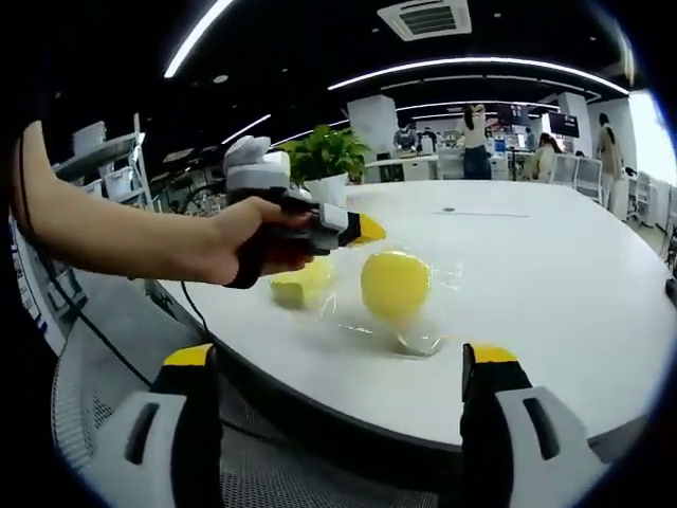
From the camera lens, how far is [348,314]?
0.288m

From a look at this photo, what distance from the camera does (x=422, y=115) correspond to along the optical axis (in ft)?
16.648

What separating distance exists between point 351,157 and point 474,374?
2.677 ft

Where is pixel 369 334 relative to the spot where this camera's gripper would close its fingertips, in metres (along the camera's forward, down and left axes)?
(0.119, 0.045, -0.023)

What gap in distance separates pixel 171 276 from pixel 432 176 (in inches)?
134.66

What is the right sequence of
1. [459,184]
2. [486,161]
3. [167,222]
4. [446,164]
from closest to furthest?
[167,222] → [459,184] → [486,161] → [446,164]

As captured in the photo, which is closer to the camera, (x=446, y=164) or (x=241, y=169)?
(x=241, y=169)

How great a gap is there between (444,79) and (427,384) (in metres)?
5.822

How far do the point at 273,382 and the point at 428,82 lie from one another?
6.030 m

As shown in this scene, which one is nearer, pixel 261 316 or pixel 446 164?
pixel 261 316

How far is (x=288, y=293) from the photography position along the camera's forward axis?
32.5cm

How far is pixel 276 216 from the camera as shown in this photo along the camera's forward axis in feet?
0.637

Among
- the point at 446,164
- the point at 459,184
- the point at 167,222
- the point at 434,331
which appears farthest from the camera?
the point at 446,164

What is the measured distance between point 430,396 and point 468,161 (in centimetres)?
281.7

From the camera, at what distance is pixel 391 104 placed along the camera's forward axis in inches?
190.39

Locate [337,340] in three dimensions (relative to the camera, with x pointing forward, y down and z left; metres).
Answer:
(0.248, 0.107, 0.003)

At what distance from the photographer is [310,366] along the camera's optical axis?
218 mm

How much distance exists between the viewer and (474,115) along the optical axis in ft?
6.102

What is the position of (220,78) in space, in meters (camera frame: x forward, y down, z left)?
(2.188, -2.510, 1.759)

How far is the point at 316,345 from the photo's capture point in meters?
0.246

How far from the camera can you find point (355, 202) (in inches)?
34.95

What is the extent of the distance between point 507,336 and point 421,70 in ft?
16.969

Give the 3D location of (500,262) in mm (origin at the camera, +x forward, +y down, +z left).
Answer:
(304, 23, -270)

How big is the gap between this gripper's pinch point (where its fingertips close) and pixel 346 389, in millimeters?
97

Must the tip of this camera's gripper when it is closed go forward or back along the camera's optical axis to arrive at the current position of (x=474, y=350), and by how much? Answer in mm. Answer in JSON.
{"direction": "back", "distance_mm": 43}

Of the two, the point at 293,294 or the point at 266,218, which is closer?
the point at 266,218

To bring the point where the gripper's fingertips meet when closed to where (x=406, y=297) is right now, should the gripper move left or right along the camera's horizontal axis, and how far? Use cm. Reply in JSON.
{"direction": "right", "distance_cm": 6.2}
